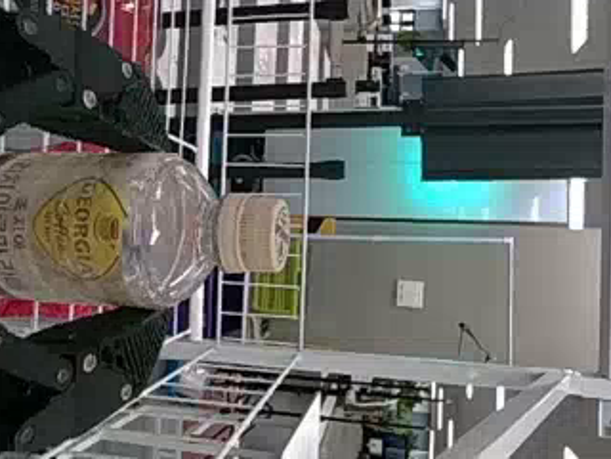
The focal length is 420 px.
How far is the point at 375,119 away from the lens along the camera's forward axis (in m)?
1.262

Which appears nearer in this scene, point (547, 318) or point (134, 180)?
point (134, 180)

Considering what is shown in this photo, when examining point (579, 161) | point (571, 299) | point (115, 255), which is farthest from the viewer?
point (571, 299)

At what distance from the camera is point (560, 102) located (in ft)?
3.941

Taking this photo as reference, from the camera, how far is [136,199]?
0.523ft

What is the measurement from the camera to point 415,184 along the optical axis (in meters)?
2.001

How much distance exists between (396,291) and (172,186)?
1866 mm

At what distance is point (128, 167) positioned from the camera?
16.6cm

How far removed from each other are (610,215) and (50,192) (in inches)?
14.54

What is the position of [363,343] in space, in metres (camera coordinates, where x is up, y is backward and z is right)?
(-0.540, -1.961, 0.278)

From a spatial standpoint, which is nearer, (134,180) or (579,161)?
(134,180)

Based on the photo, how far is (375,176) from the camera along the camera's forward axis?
2048 millimetres

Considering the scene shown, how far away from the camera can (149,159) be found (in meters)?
0.169

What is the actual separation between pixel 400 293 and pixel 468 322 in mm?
331

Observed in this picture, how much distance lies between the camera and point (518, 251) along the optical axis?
1842 millimetres

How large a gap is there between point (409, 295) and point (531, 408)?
1732mm

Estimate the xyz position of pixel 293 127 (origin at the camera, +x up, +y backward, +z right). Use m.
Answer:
(0.328, -1.334, -0.039)

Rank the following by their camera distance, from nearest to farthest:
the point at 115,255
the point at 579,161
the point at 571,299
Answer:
the point at 115,255 → the point at 579,161 → the point at 571,299

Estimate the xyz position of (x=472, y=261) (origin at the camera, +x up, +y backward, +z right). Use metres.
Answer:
(-0.145, -1.874, 0.767)

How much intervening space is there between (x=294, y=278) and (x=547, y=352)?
1159 millimetres

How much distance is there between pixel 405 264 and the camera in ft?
6.397

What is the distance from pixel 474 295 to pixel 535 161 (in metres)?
0.800

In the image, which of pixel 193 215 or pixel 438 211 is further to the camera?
pixel 438 211
